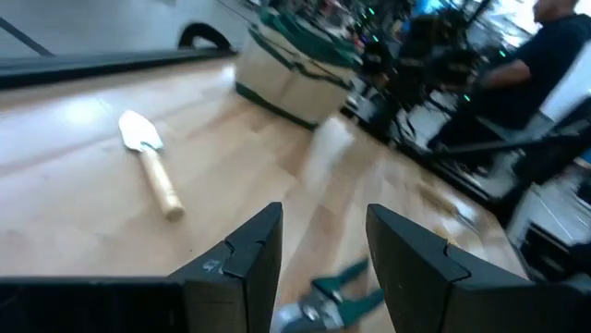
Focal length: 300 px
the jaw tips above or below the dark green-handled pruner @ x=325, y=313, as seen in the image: above
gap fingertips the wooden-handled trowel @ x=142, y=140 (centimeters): 28.4
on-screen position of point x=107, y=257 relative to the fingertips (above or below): below
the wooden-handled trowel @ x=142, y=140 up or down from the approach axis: down
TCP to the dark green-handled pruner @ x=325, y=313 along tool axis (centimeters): 10.3
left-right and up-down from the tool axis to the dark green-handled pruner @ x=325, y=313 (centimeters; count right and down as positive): 1.4, 14.9
